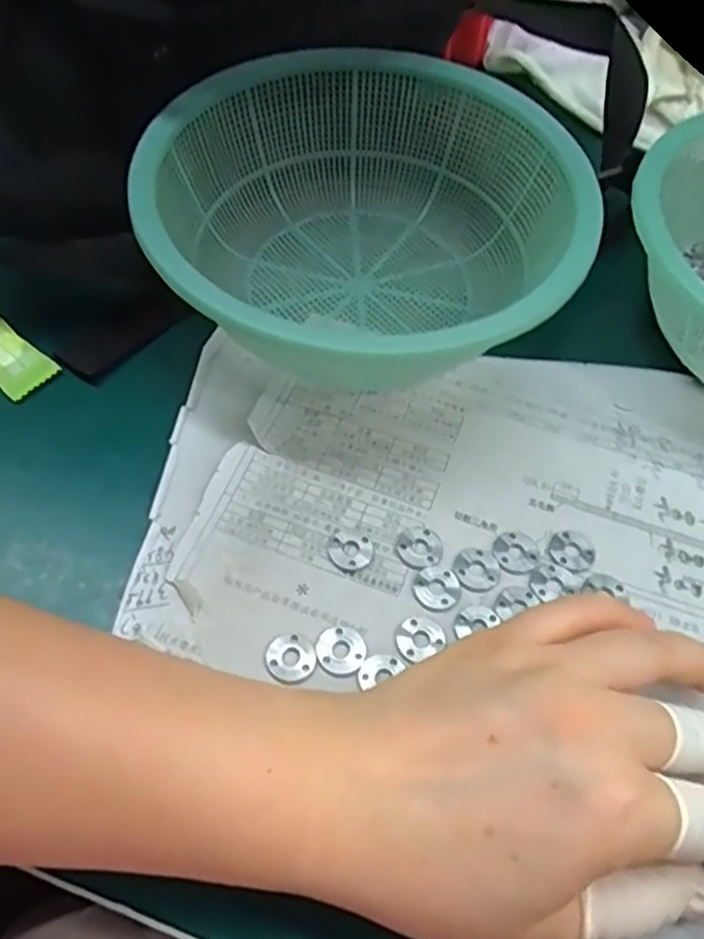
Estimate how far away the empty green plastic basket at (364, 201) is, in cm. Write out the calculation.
Edge pixels: (130, 219), (603, 219)
Real span ≈ 20.8 cm
Span in the image = 603 - 130 = 473 px
Focal length ≈ 710 px
Depth = focal length × real span / span in the image = 710 × 20.8 / 473 = 31.2 cm
